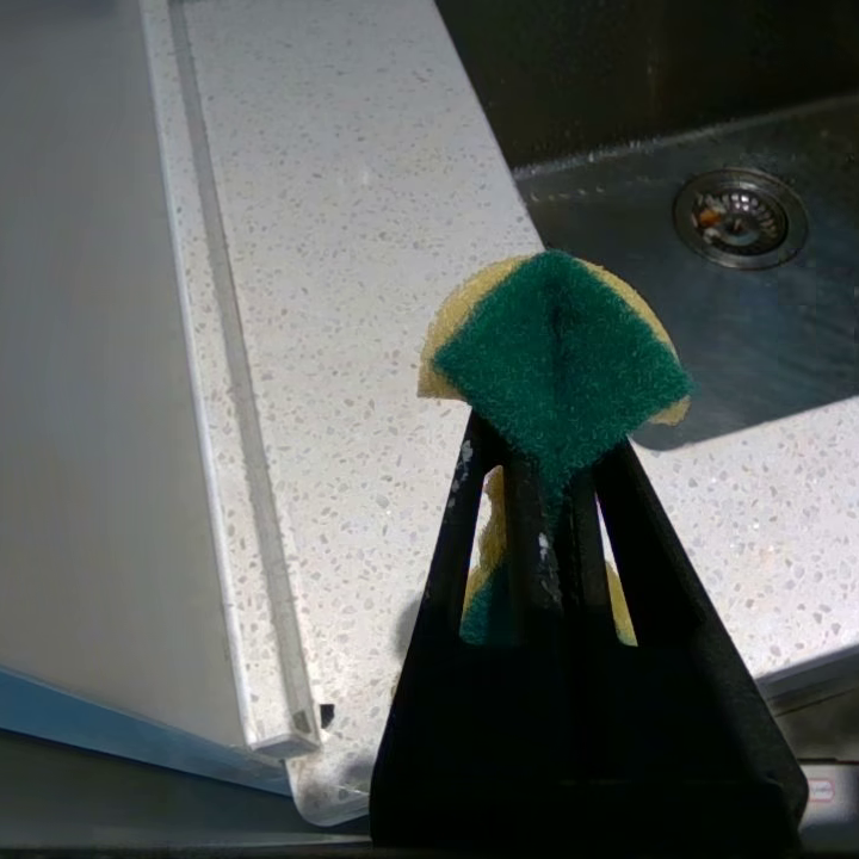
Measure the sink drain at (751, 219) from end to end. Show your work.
Real size ≈ 11.7 cm
Opposite edges: (674, 219), (805, 219)
Size in the image = 805 - 674 = 131 px
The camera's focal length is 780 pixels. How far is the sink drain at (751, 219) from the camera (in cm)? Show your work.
Depth = focal length × real size / size in the image = 780 × 11.7 / 131 = 69.7 cm
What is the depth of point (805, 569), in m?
0.309
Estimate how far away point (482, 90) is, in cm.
62.5
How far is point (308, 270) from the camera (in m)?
0.392
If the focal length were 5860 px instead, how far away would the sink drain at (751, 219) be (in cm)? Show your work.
Depth = focal length × real size / size in the image = 5860 × 11.7 / 131 = 523.4 cm
